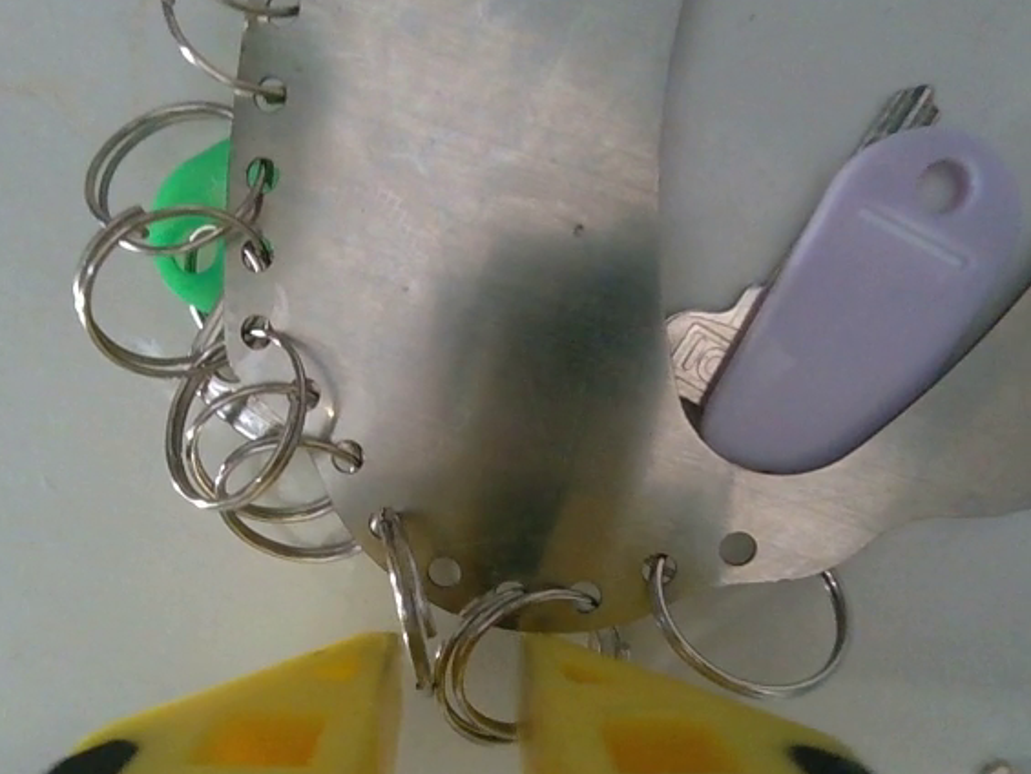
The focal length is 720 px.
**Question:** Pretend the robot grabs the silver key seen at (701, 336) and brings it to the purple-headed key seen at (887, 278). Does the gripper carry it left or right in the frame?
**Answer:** right

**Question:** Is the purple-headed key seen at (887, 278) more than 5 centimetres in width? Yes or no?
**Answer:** no

